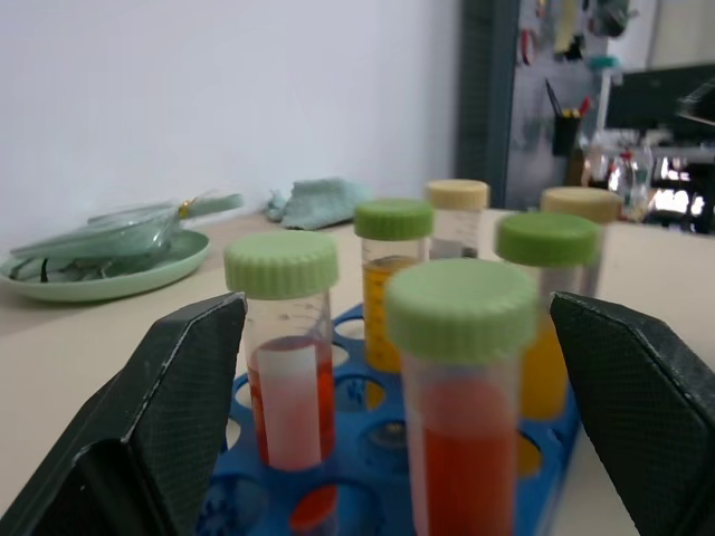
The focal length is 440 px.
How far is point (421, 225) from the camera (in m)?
0.186
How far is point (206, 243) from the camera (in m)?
0.488
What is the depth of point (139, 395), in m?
0.060
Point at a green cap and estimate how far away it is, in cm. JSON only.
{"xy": [465, 312], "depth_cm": 9.4}
